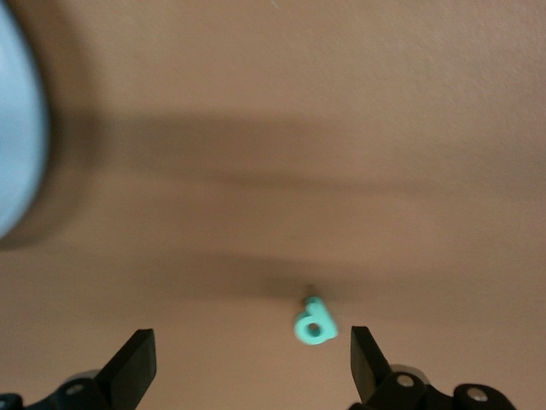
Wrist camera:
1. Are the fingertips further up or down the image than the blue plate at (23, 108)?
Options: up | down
down
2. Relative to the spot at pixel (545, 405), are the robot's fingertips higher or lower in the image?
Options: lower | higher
higher
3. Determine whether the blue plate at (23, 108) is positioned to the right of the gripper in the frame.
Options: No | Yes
No
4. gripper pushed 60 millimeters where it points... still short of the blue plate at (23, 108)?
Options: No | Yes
No
